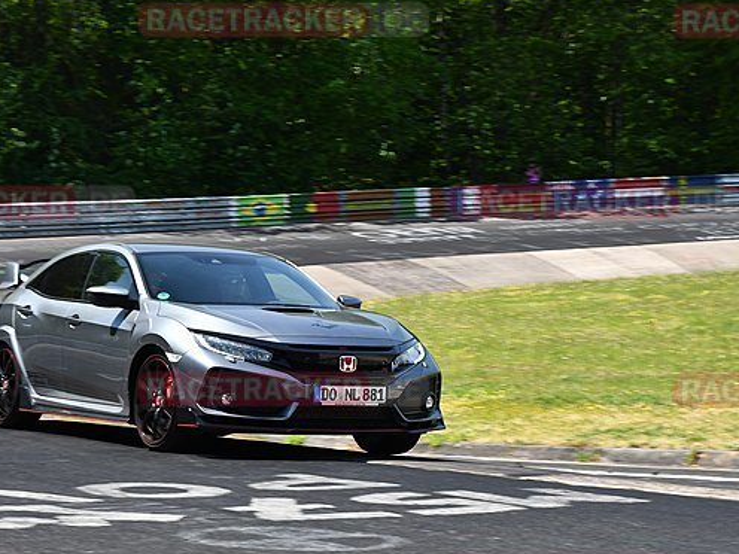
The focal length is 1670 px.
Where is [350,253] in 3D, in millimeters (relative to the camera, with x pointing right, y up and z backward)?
(-413, 511, -36898)

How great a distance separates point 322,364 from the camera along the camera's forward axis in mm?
11546

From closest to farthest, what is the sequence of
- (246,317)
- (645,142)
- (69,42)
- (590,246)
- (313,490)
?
(313,490) < (246,317) < (590,246) < (69,42) < (645,142)

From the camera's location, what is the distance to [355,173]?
58075 mm

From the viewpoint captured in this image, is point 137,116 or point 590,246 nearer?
point 590,246

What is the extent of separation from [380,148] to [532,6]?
25.2 ft

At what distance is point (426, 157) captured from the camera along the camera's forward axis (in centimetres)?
6025

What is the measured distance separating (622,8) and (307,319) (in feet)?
162

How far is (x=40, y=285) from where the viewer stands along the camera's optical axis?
13536 millimetres

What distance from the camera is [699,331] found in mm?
25367

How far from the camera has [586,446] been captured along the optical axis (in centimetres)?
1346

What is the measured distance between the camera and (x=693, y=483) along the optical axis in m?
11.4

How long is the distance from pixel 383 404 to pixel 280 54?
43.6 meters

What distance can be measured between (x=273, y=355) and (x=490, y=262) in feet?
82.0

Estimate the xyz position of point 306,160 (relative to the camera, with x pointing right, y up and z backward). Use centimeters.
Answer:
(-210, 389, -5533)

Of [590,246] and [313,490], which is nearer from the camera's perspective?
[313,490]

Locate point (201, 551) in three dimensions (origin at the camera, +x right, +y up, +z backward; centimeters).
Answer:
(-74, -122, -740)

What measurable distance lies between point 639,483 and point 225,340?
294cm

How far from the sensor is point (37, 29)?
164 feet

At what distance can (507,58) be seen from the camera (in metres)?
58.1

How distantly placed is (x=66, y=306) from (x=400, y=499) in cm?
441

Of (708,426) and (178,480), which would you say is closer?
(178,480)

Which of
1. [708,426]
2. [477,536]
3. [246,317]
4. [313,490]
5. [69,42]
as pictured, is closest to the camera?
[477,536]
